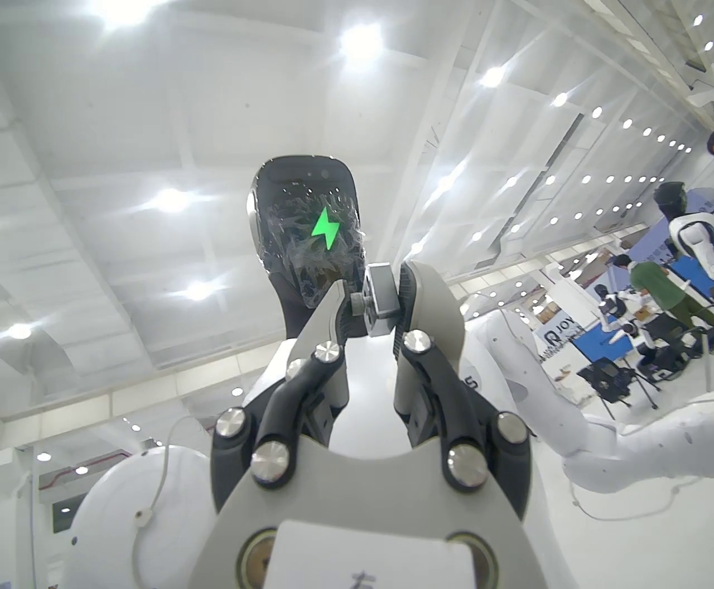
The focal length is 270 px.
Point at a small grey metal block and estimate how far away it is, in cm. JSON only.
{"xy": [382, 304], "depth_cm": 11.7}
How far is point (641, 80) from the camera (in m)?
4.547
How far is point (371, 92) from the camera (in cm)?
344.2
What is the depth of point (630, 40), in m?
3.813
